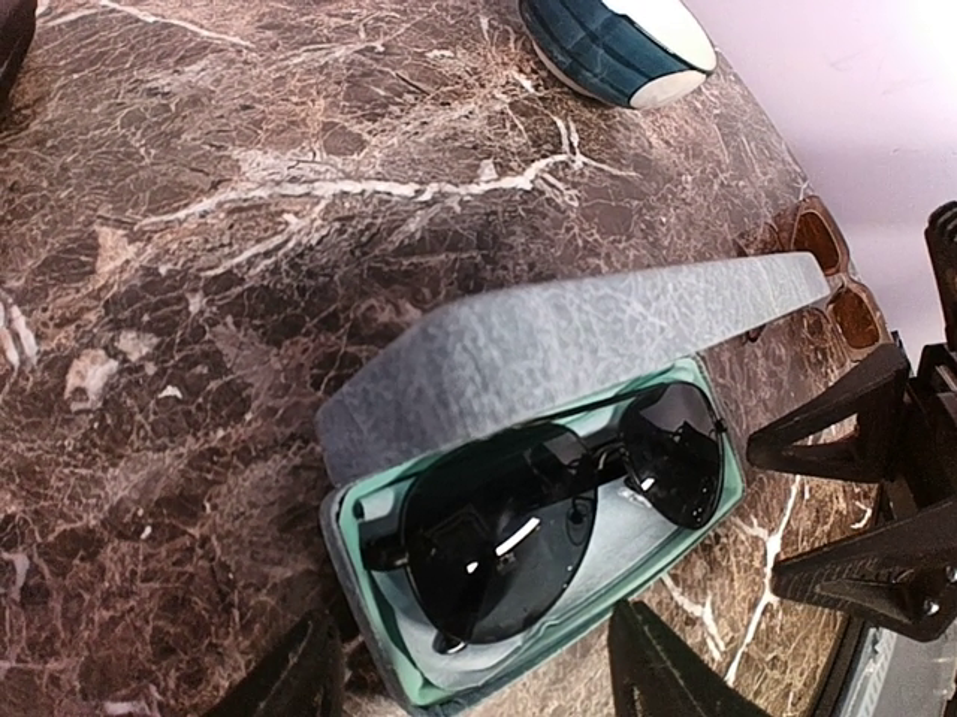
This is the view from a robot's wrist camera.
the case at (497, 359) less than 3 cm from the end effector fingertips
Nope.
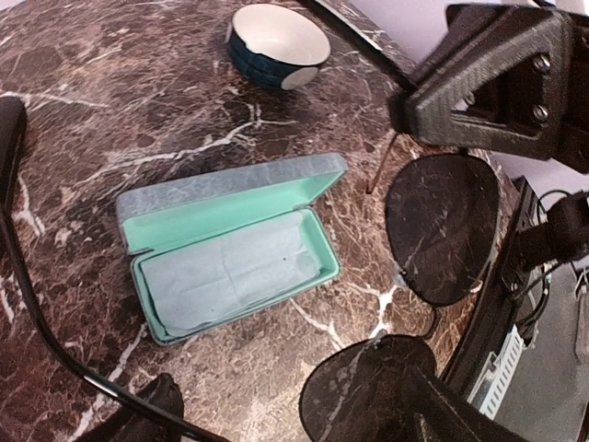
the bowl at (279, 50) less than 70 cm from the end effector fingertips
Yep.
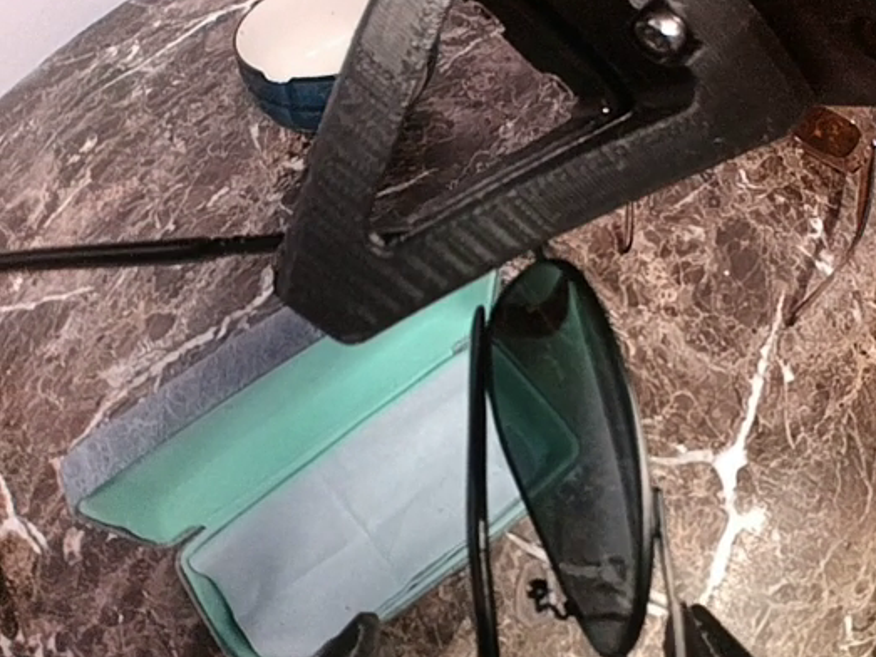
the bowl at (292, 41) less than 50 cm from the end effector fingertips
Yep.
